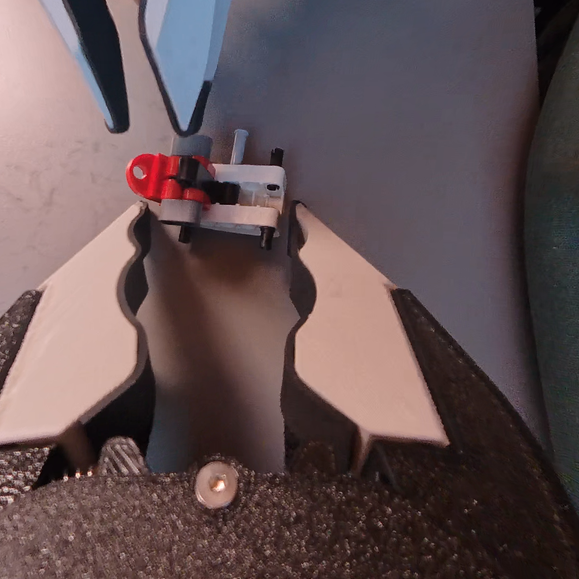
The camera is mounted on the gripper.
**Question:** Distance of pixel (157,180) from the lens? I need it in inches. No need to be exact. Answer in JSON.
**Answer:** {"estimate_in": 5}

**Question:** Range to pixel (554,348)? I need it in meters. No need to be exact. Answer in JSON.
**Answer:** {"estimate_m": 0.16}

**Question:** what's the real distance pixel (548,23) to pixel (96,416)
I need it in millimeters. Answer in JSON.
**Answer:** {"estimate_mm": 299}

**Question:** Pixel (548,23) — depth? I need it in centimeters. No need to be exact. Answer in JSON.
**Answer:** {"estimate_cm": 23}

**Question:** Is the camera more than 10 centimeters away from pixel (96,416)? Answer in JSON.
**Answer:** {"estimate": false}

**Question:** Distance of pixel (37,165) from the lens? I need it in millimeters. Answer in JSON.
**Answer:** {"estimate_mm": 132}

